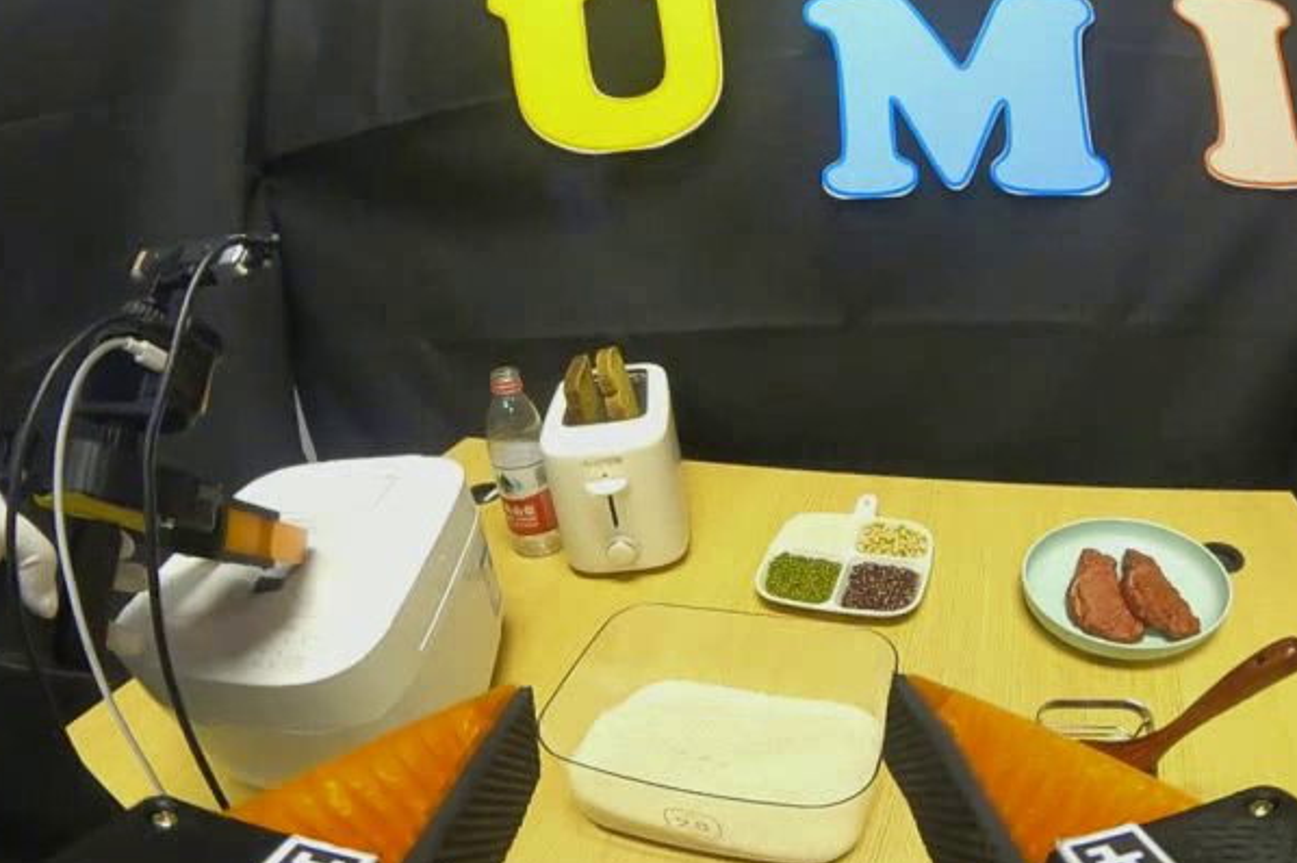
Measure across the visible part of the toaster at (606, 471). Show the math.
Physical span ≈ 12.4 cm
Edges: (545, 480), (680, 461)
Apparent span = sqrt((680 - 545)^2 + (480 - 461)^2) = 136 px
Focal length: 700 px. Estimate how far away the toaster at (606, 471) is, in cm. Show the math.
Depth = focal length * physical span / apparent span = 700 * 12.4 / 136 = 63.8 cm
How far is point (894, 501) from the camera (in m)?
0.750
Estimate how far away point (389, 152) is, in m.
0.866
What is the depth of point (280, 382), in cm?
107.2
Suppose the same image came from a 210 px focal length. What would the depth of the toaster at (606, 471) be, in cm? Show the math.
Depth = focal length * physical span / apparent span = 210 * 12.4 / 136 = 19.1 cm
